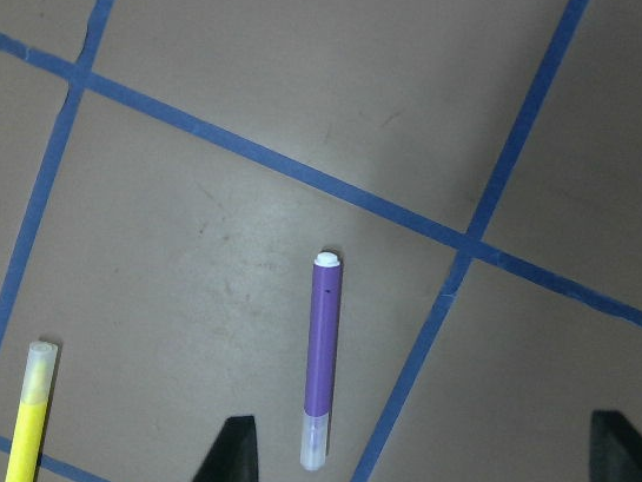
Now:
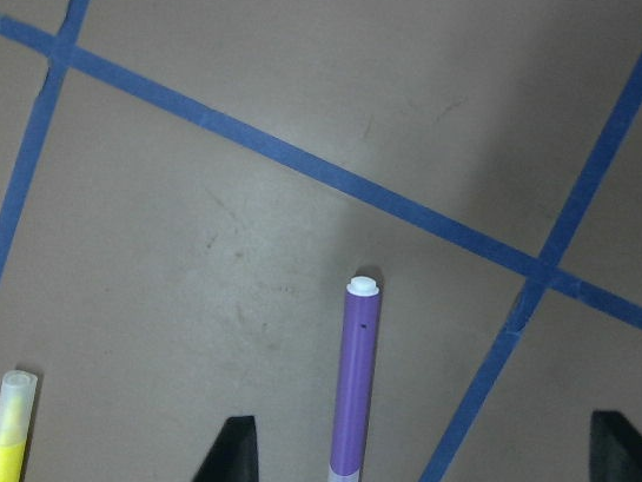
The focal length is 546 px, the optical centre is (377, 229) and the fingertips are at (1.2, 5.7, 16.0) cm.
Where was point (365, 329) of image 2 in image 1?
[330, 294]
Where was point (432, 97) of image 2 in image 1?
[378, 107]
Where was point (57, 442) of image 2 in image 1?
[73, 402]
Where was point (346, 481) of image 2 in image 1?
[318, 421]
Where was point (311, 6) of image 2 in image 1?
[280, 37]
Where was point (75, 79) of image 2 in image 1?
[91, 98]
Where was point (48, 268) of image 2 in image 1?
[67, 254]
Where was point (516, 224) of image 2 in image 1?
[447, 207]
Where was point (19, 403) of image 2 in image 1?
[43, 368]
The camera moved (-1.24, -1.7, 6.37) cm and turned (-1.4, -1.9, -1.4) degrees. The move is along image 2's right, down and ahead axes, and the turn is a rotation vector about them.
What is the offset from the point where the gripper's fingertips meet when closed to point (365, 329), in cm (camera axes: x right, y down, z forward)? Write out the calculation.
Match in image 1: (330, 294)
Lens distortion: small
Without the rotation = (330, 294) rotated by (1.4, 1.9, 1.4) degrees = (347, 279)
Parallax in y = 279 − 329 = -50 px
Pixels from centre = 279 − 229 = 50 px
Depth = (focal length × move down − pixels from centre × move ahead) ÷ parallax = (546 × (-1.7) − 50 × 6.37) ÷ (-50) = (-928.2 − 318.5) ÷ (-50) = -1246.7 ÷ (-50) = 24.9 cm
Right of the camera = (x − centre x) × depth ÷ focal length = (365 − 377) × 24.9 ÷ 546 = -0.5 cm
Down from the camera = (y − centre y) × depth ÷ focal length = (329 − 229) × 24.9 ÷ 546 = 4.6 cm
From the fingertips = (right, down, depth) − fingertips = (-0.5, 4.6, 24.9) − (1.2, 5.7, 16.0) = (-1.7, -1.1, 8.9) cm
Is that point where the fingertips would close? no
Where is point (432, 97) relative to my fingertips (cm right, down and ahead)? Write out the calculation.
Match in image 1: (378, 107)
Lens distortion: small
Without the rotation = (378, 107) rotated by (1.4, 1.9, 1.4) degrees = (399, 93)
Parallax in x = 399 − 432 = -33 px
Pixels from centre = 399 − 377 = 22 px
Depth = (focal length × move right − pixels from centre × move ahead) ÷ parallax = (546 × (-1.24) − 22 × 6.37) ÷ (-33) = (-677.04 − 140.14) ÷ (-33) = -817.18 ÷ (-33) = 24.8 cm
Right of the camera = (x − centre x) × depth ÷ focal length = (432 − 377) × 24.8 ÷ 546 = 2.5 cm
Down from the camera = (y − centre y) × depth ÷ focal length = (97 − 229) × 24.8 ÷ 546 = -6.0 cm
From the fingertips = (right, down, depth) − fingertips = (2.5, -6.0, 24.8) − (1.2, 5.7, 16.0) = (1.3, -11.7, 8.8) cm
Is that point where the fingertips would close? no
